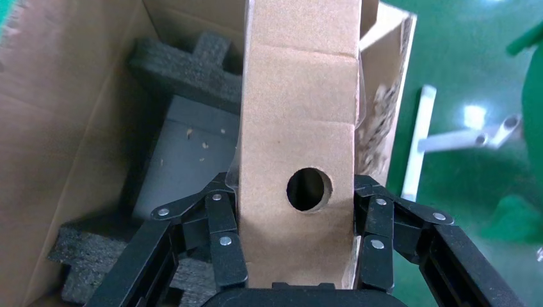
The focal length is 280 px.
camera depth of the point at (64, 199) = 32.0 centimeters.
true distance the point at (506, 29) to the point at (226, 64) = 69.3 centimeters.
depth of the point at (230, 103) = 40.1 centimeters.
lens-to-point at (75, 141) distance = 31.0 centimeters.
